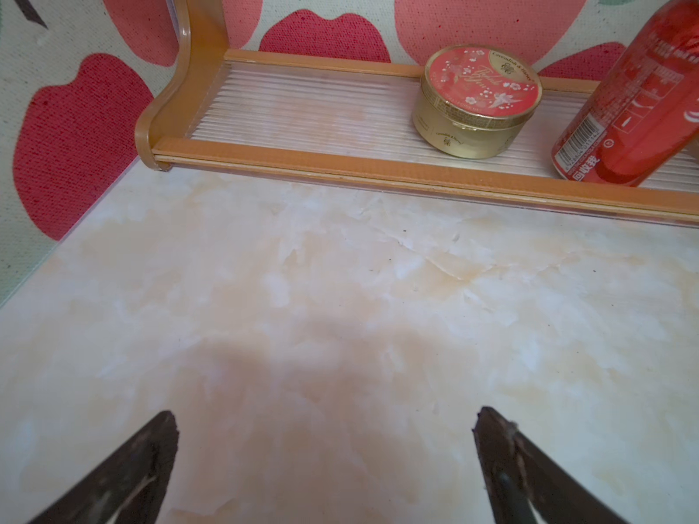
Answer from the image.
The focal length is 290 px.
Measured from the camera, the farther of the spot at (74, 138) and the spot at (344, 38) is the spot at (344, 38).
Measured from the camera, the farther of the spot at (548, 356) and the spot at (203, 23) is the spot at (203, 23).
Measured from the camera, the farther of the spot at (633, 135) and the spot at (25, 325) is the spot at (633, 135).
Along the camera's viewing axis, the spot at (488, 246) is 21.9 centimeters out.
